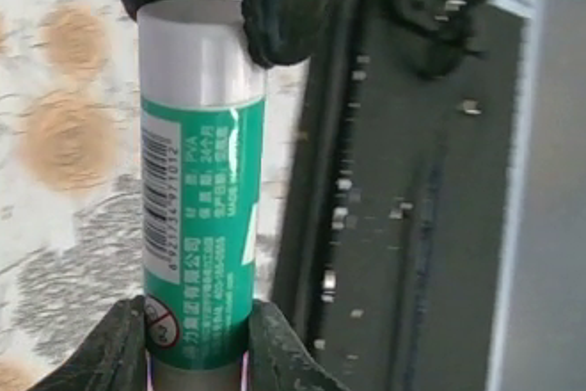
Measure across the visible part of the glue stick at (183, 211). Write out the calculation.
True size ≈ 1.8 cm
Endpoints: (144, 213), (256, 210)
Size in the image = sqrt((256 - 144)^2 + (213 - 210)^2) = 112 px
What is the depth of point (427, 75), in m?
0.410
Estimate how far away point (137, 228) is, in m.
0.327
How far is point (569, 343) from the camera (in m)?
0.462
